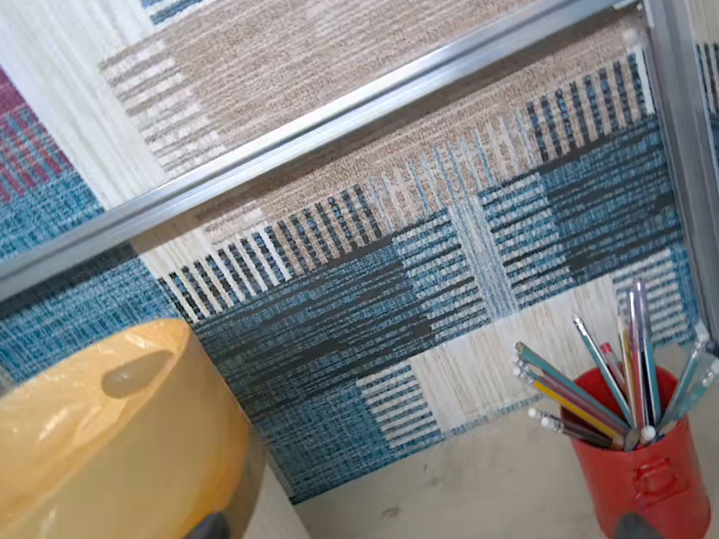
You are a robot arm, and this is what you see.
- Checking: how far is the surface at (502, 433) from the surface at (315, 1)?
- roughly 0.464 m
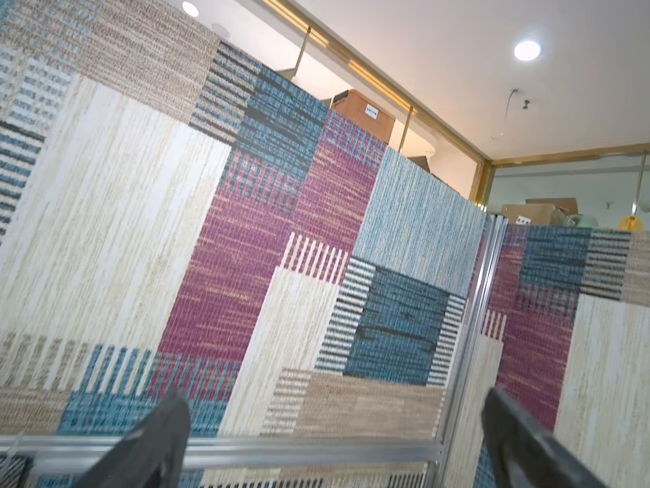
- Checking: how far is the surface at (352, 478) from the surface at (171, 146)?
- roughly 0.699 m
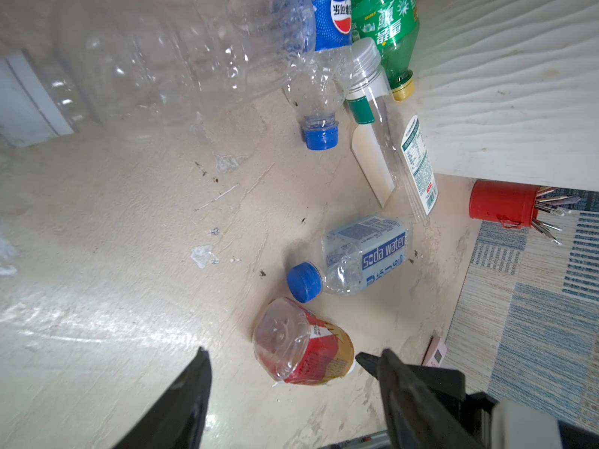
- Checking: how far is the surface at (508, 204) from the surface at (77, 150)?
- roughly 0.727 m
